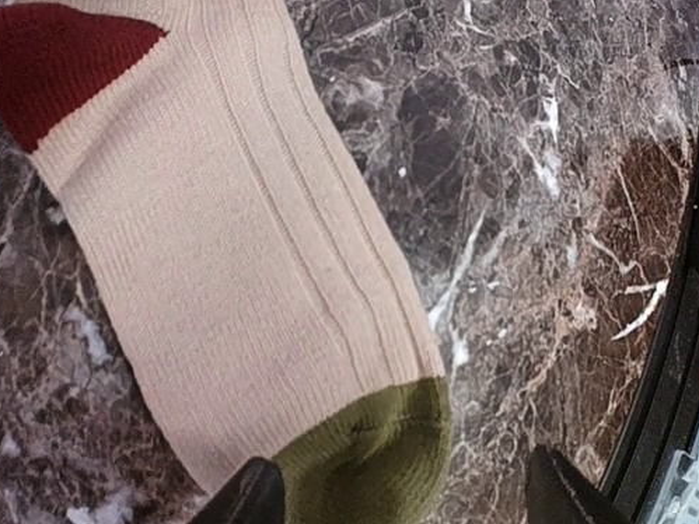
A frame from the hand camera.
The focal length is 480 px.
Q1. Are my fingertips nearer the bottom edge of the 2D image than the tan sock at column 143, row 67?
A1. yes

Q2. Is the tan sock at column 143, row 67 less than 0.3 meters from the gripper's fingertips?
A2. yes

